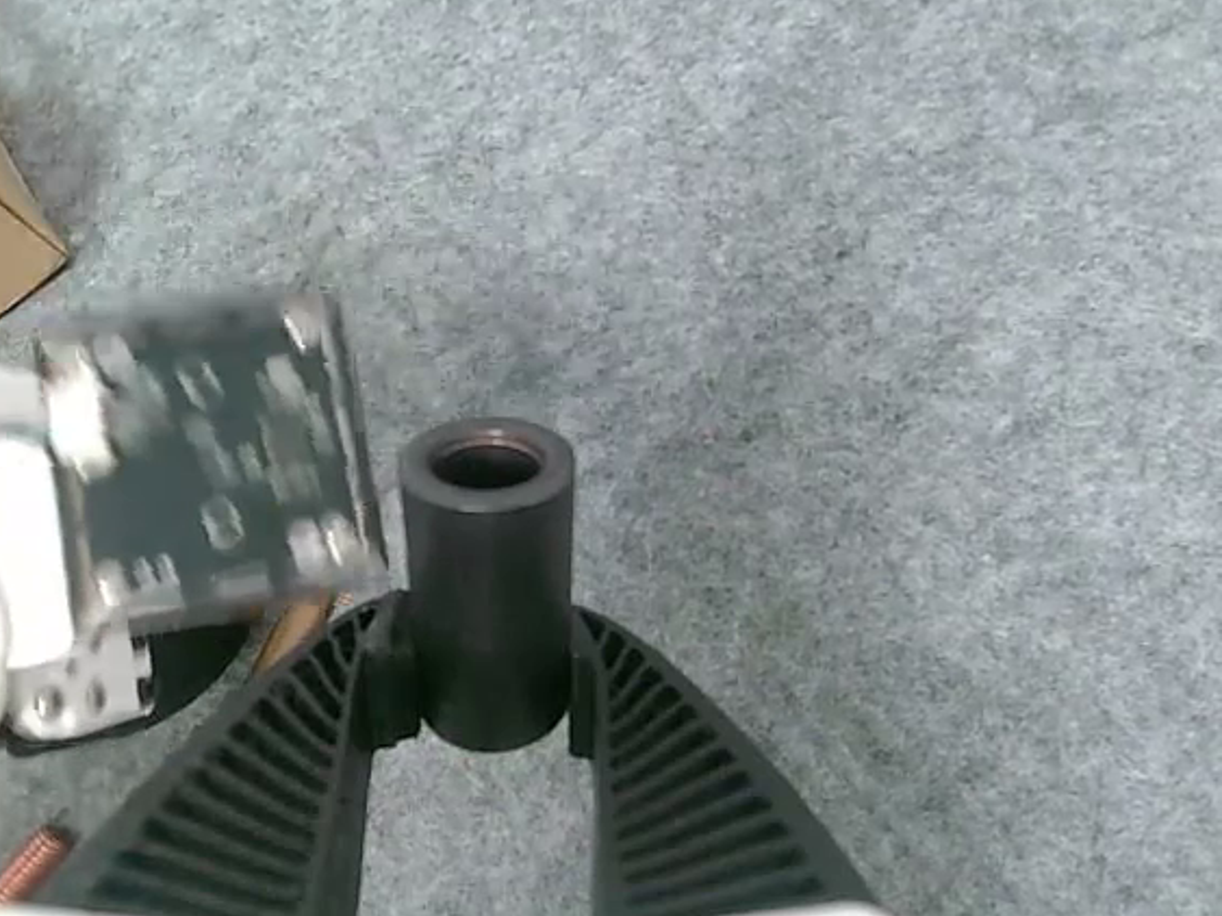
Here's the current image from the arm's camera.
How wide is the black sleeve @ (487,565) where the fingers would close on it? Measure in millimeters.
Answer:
20 mm
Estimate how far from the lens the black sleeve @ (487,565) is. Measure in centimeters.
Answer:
11.0 cm
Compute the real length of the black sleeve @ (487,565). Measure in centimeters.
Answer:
4.2 cm
